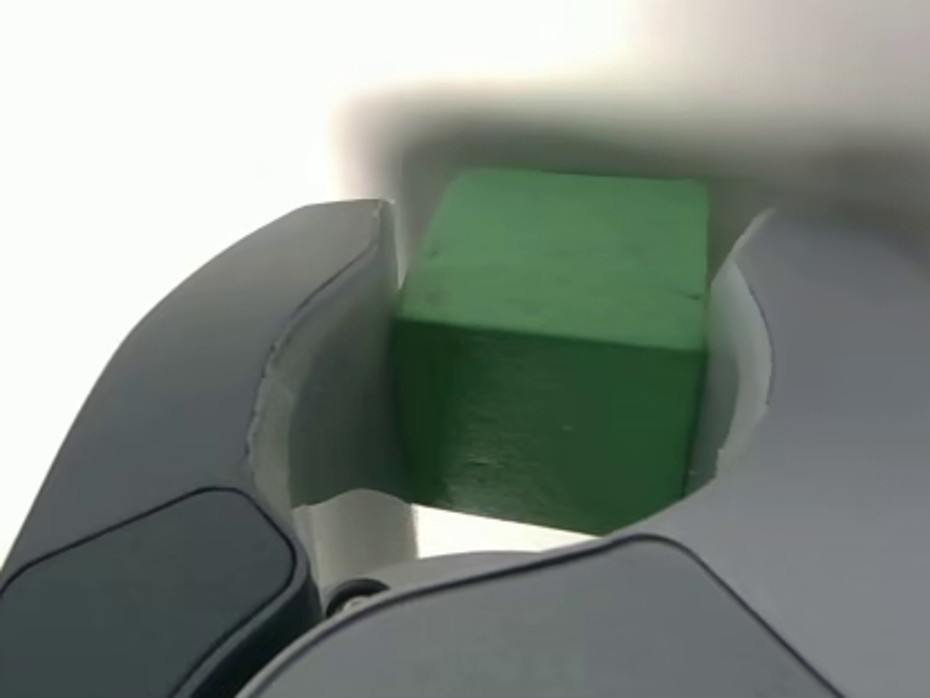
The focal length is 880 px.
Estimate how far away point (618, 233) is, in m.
0.120
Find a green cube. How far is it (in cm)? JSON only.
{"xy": [560, 341], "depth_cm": 10.5}
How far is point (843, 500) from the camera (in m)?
0.063
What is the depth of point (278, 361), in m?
0.088
